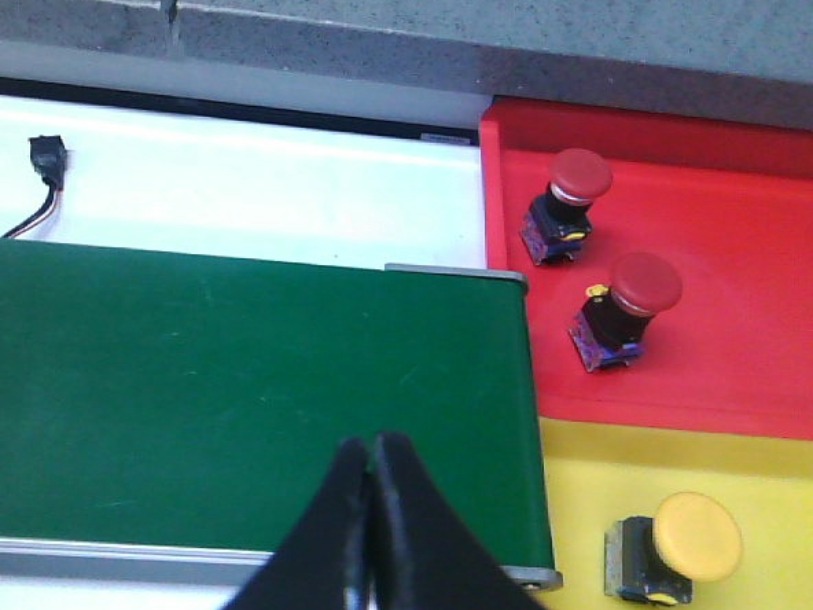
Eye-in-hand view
To move the yellow tray located at (610, 471) away from the middle of the image, do I slide it left or right?
A. right B. left
A
When the gripper slides sideways to push the yellow button located at (698, 540), which side of the gripper leads, left or right, from the camera's view?
A. right B. left
A
